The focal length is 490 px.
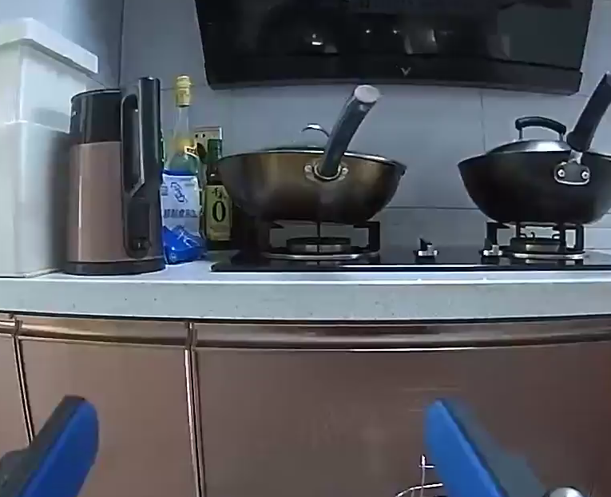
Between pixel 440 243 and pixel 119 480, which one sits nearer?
pixel 119 480

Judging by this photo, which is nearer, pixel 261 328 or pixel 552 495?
pixel 552 495

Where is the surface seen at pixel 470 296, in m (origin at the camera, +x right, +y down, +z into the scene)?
(0.193, 0.054, 0.550)

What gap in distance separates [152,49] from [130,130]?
2.126 feet

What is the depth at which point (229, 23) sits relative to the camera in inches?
38.22

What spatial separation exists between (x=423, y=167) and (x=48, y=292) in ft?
2.814

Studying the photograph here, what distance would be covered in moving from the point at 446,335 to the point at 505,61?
0.769 meters

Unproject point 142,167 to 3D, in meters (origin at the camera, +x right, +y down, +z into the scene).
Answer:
(-0.204, -0.104, 0.589)

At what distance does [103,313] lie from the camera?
573 millimetres

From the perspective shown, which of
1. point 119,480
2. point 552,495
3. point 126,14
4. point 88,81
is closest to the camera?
point 552,495

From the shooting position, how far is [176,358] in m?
0.579

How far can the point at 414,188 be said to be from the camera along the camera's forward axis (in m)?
1.127

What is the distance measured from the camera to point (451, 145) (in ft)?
3.657

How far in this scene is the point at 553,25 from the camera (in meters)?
0.929

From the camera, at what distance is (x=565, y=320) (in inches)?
21.83

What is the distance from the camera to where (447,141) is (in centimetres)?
111.4

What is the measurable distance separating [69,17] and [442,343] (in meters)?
0.899

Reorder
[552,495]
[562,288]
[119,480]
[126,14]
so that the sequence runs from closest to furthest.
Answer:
[552,495]
[562,288]
[119,480]
[126,14]

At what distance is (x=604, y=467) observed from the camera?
1.874 feet

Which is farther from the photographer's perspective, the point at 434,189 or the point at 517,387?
the point at 434,189

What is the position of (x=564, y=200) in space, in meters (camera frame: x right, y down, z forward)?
(0.422, -0.081, 0.718)

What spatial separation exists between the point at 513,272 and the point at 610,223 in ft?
2.372

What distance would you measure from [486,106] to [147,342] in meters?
0.945
